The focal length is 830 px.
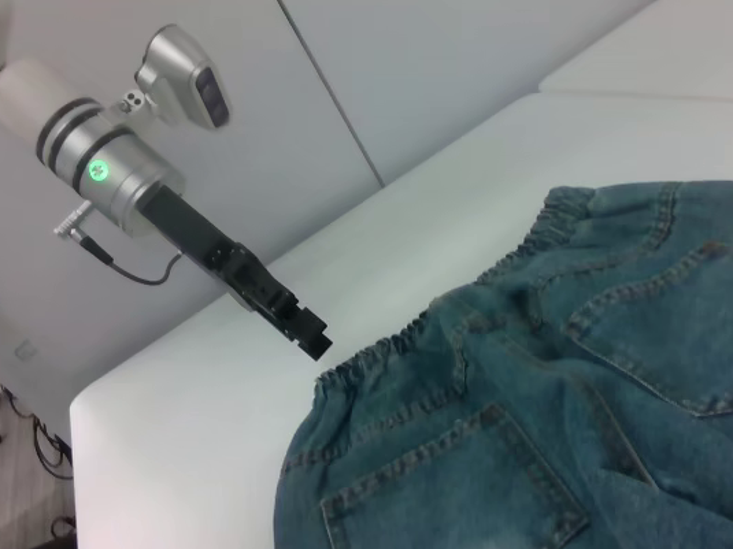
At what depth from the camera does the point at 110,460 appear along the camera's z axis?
658 mm

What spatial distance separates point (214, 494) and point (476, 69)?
53.4 cm

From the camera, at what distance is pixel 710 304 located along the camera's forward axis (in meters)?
0.432

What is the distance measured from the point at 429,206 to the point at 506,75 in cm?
21.0

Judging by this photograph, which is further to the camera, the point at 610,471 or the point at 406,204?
the point at 406,204

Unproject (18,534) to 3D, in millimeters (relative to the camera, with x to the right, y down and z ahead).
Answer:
(-964, 723, 2328)

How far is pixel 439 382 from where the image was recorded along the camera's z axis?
500mm

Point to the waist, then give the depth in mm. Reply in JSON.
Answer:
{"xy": [402, 340], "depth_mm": 553}

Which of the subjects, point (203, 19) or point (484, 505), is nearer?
point (484, 505)

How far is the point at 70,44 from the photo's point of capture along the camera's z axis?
2.381ft

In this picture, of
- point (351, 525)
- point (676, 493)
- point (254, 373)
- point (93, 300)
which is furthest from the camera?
point (93, 300)

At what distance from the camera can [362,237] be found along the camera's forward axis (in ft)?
2.578

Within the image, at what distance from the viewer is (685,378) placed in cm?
39.5

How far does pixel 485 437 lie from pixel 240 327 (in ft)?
1.196

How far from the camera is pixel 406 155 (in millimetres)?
874

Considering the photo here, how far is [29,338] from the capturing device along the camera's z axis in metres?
0.821

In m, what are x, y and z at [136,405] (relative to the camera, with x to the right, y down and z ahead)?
(-0.199, 0.114, 0.723)

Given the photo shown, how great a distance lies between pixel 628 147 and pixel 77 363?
560 millimetres
